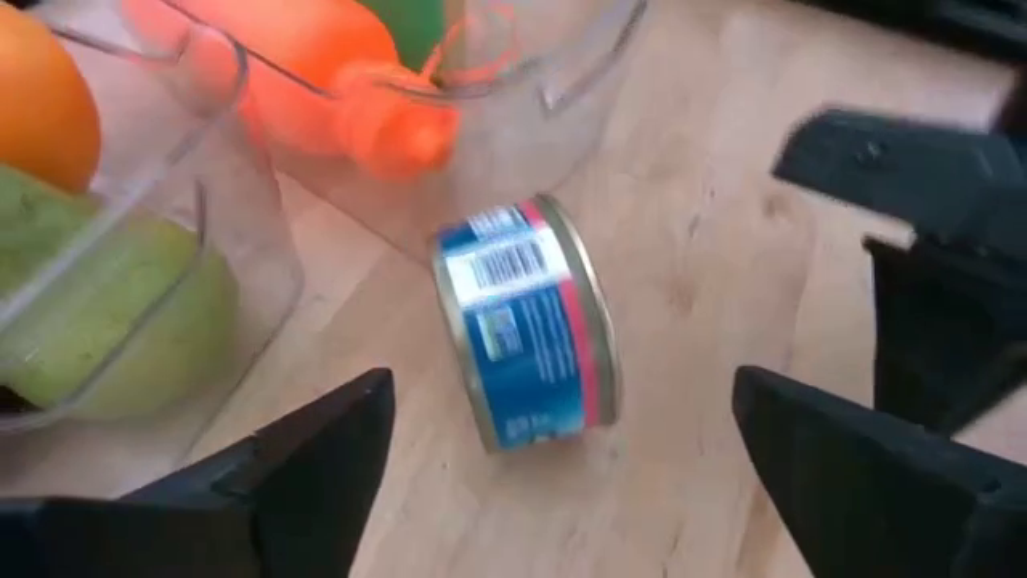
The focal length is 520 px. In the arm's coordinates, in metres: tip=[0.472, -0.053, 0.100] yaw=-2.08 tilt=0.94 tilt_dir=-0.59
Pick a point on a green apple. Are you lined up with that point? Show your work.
Green apple: at (125, 328)
Where the gripper would land if lowered straight down: (512, 499)
Offset right in the image ≈ -0.129 m
Offset up in the image ≈ 0.037 m
Image right, in the arm's axes = (cos(yaw), sin(yaw)) = (cos(-2.08), sin(-2.08)) = (-0.487, -0.873)
Image up, in the arm's axes = (-sin(yaw), cos(yaw)) = (0.873, -0.487)
Move = offset right · image right + offset up · image up = -0.129 · (-0.487, -0.873) + 0.037 · (0.873, -0.487) = (0.095, 0.095) m
New position = tip + move = (0.472, -0.053) + (0.095, 0.095) = (0.567, 0.042) m
Length of the move = √(0.095² + 0.095²) = 0.134 m
Lined up (within 0.02 m)? 0.134 ≥ 0.02, so no
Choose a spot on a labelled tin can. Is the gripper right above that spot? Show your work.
Labelled tin can: at (515, 275)
Where the gripper would land if lowered straight down: (512, 499)
Offset right in the image ≈ -0.008 m
Offset up in the image ≈ 0.047 m
Image right, in the arm's axes = (cos(yaw), sin(yaw)) = (cos(-2.08), sin(-2.08)) = (-0.487, -0.873)
Image up, in the arm's axes = (-sin(yaw), cos(yaw)) = (0.873, -0.487)
Move = offset right · image right + offset up · image up = -0.008 · (-0.487, -0.873) + 0.047 · (0.873, -0.487) = (0.045, -0.016) m
New position = tip + move = (0.472, -0.053) + (0.045, -0.016) = (0.517, -0.069) m
Length of the move = √(0.045² + (-0.016)²) = 0.048 m
Lined up (within 0.02 m)? 0.048 ≥ 0.02, so no
